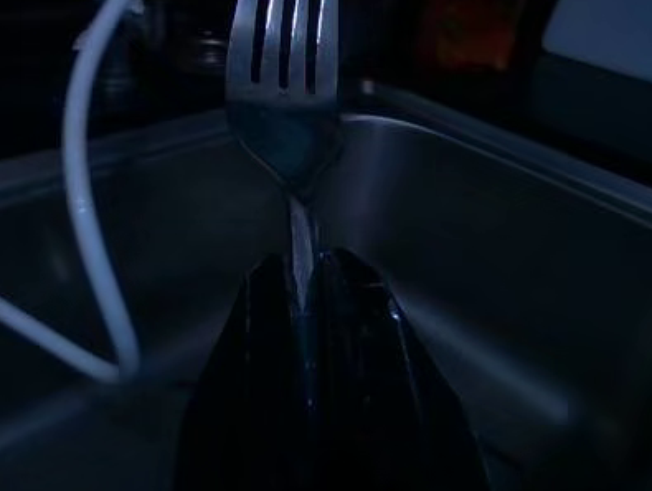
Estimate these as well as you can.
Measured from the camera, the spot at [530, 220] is 57 cm away.
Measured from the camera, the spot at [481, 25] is 63 cm away.
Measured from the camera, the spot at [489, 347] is 62 cm away.
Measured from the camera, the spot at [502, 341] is 62 cm away.
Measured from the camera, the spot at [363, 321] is 8 cm away.
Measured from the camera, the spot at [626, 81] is 72 cm away.
